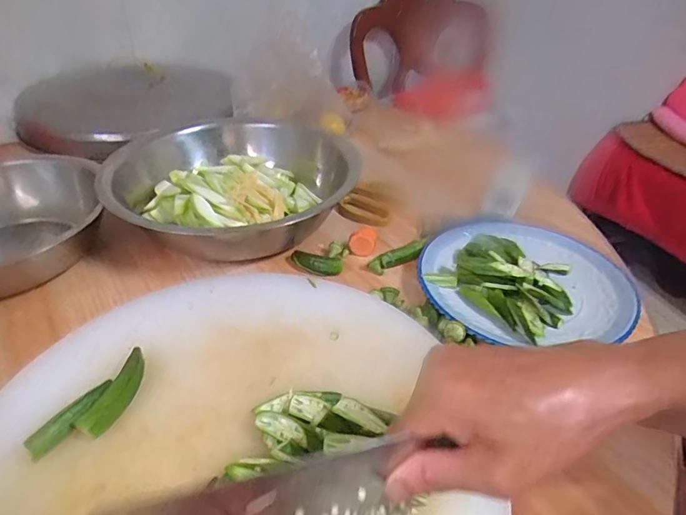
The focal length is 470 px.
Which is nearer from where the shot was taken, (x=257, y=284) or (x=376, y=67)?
(x=257, y=284)

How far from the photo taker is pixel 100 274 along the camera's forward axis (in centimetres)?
57.6

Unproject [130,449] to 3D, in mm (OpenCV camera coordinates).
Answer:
(-167, 151, 366)

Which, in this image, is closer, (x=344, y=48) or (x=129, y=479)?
(x=129, y=479)

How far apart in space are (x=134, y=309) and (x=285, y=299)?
0.154 m

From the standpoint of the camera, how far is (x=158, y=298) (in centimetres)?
49.7

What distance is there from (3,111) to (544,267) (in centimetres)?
101.1

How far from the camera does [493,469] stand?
0.235m

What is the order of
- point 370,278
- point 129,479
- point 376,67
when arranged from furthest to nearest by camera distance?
1. point 376,67
2. point 370,278
3. point 129,479

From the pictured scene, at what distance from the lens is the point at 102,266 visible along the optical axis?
0.588 metres

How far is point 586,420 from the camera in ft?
0.781

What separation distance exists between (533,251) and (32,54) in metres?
1.175

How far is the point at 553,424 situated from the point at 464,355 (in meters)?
0.055

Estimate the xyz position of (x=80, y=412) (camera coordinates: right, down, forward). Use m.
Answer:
(-0.211, 0.124, 0.374)

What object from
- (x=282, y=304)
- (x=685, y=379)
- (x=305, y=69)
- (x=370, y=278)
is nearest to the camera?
(x=685, y=379)

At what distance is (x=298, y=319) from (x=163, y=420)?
15.5 cm

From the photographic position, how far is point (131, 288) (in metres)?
0.562

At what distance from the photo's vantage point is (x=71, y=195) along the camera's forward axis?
2.063ft

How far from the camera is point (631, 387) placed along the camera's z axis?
0.249m

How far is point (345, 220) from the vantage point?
2.278 ft

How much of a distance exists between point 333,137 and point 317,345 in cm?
35.8

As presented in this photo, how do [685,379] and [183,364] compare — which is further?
[183,364]

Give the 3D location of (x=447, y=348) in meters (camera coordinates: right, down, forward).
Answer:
(0.060, 0.052, 0.269)
